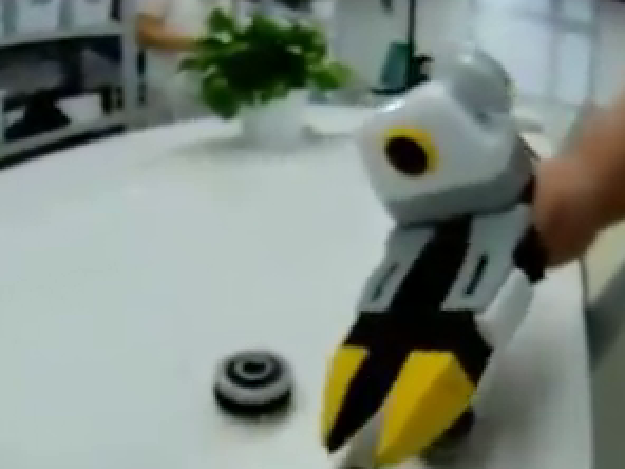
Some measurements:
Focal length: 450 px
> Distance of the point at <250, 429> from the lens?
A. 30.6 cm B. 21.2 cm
B
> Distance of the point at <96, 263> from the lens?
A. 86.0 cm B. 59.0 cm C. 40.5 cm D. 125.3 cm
C
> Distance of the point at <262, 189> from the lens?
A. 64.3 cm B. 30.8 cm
A
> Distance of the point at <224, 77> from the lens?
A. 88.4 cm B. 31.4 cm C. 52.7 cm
A
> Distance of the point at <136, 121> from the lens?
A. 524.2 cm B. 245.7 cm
B
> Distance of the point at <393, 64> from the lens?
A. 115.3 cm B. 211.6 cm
B
